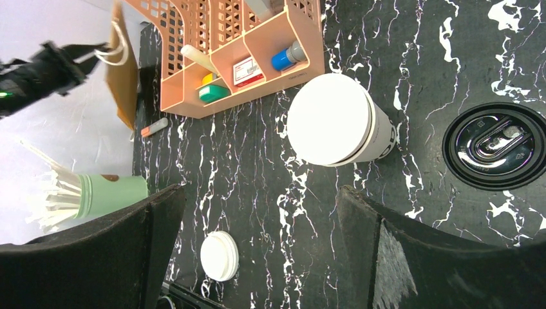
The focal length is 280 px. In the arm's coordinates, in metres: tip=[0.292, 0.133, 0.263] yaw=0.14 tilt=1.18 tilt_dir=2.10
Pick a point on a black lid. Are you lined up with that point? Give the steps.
Black lid: pixel (494, 138)
Going straight down, the gripper lands at: (404, 194)
Gap right in the image ≈ 0.092 m
Gap up in the image ≈ 0.053 m
Image right, in the arm's axes = (cos(yaw), sin(yaw)) = (cos(0.14), sin(0.14)) = (0.990, 0.140)
Image up, in the arm's axes = (-sin(yaw), cos(yaw)) = (-0.140, 0.990)
Move = gap right * image right + gap up * image up = 0.092 * (0.990, 0.140) + 0.053 * (-0.140, 0.990) = (0.084, 0.065) m
Target = tip + move = (0.292, 0.133) + (0.084, 0.065) = (0.376, 0.198) m
Length of the move = sqrt(0.084^2 + 0.065^2) = 0.106 m
Lined up (within 0.02 m)? 0.106 >= 0.02, so no
